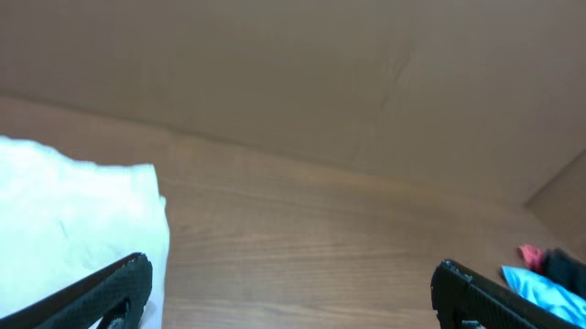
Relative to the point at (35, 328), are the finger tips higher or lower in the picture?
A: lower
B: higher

B

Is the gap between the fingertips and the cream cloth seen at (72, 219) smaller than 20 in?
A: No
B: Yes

B

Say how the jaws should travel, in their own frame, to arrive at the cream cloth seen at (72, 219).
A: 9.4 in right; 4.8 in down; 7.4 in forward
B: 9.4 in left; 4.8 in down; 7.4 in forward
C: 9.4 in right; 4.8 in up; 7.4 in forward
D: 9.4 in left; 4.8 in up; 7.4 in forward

B

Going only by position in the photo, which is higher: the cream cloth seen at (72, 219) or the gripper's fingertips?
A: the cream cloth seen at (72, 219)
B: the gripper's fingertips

A

